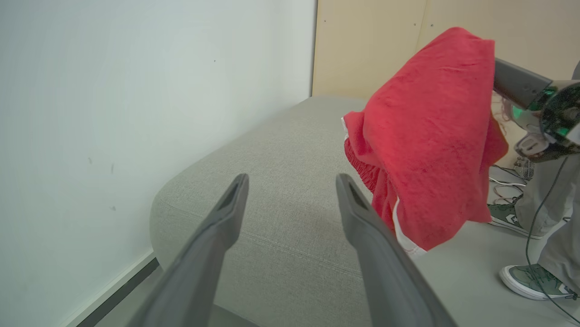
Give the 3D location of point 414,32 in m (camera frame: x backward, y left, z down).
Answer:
(-1.146, -0.662, -0.652)

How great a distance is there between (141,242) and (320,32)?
1.352m

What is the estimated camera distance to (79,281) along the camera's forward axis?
455 mm

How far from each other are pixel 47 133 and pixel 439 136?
0.565 meters

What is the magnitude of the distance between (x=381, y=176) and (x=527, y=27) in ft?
4.775

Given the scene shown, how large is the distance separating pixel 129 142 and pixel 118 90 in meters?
0.117

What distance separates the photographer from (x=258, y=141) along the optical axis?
0.615 meters

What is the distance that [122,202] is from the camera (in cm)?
51.6

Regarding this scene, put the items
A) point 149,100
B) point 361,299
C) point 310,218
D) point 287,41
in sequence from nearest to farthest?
point 361,299, point 310,218, point 149,100, point 287,41

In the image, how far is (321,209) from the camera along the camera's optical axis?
40.1 cm

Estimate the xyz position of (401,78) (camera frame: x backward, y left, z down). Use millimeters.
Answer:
(-184, -94, -65)

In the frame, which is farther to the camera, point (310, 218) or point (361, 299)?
point (310, 218)

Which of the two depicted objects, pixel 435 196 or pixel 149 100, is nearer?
pixel 435 196

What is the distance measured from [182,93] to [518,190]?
1.513m

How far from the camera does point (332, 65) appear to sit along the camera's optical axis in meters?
1.368

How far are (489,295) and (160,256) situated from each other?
883 mm

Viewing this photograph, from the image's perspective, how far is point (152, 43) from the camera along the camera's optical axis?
49.9 cm

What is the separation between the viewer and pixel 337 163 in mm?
524

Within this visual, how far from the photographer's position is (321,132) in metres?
0.678

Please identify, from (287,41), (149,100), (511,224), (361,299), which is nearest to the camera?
(361,299)

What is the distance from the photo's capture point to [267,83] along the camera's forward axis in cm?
100.9

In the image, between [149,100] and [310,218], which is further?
[149,100]

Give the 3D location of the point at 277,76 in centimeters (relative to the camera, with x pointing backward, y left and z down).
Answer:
(-109.4, 5.4, -39.5)
